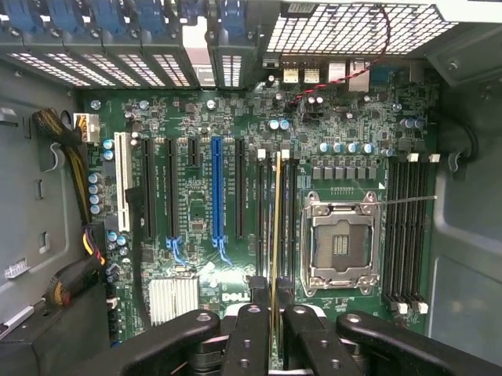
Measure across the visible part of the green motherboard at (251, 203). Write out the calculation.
Actual size ≈ 32.4 cm
Opposite edges: (93, 217), (433, 188)
Apparent size = √((433 − 93)² + (217 − 188)²) = 341 px
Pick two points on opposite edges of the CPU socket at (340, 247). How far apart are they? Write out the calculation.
Actual size ≈ 8.4 cm
Opposite edges: (340, 202), (340, 287)
Apparent size = 287 − 202 = 85 px
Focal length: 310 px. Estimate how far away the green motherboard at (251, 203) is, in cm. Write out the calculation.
Depth = focal length × actual size / apparent size = 310 × 32.4 / 341 = 29.5 cm
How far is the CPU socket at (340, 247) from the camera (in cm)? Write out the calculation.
Depth = focal length × actual size / apparent size = 310 × 8.4 / 85 = 30.6 cm
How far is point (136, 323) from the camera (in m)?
0.297
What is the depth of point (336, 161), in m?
0.288
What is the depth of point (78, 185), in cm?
26.7
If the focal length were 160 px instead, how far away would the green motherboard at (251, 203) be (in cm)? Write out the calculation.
Depth = focal length × actual size / apparent size = 160 × 32.4 / 341 = 15.2 cm
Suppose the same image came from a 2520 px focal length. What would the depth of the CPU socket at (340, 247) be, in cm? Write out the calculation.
Depth = focal length × actual size / apparent size = 2520 × 8.4 / 85 = 249.0 cm
